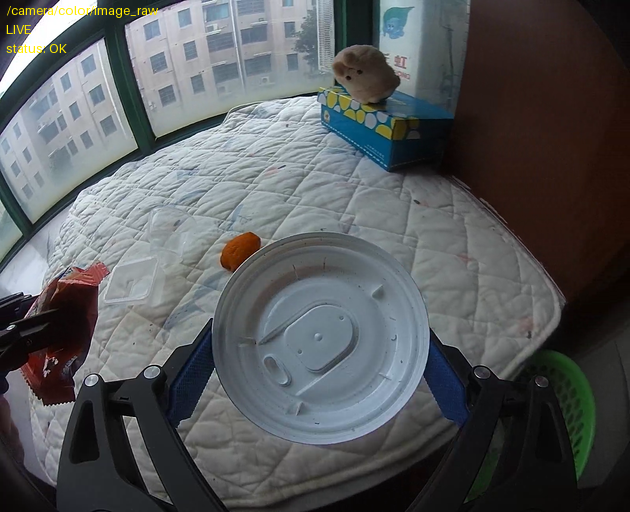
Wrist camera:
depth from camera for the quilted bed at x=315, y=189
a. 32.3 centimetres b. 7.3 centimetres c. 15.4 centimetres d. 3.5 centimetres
a. 32.3 centimetres

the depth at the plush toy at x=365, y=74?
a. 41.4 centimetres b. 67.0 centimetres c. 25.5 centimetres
c. 25.5 centimetres

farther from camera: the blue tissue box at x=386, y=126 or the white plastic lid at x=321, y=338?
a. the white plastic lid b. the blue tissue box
b. the blue tissue box

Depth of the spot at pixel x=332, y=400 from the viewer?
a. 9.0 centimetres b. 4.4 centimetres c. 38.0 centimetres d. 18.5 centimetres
a. 9.0 centimetres

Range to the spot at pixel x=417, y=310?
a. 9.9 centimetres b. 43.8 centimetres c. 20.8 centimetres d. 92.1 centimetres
a. 9.9 centimetres

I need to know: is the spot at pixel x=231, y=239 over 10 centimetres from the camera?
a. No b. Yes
b. Yes

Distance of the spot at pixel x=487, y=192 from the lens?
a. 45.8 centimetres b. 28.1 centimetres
b. 28.1 centimetres

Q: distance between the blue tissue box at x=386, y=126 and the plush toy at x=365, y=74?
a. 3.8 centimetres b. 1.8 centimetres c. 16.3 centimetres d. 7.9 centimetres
d. 7.9 centimetres

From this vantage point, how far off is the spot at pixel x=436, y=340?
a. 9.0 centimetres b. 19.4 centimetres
a. 9.0 centimetres

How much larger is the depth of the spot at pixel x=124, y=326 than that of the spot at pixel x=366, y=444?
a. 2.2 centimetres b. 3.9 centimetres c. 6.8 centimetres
c. 6.8 centimetres

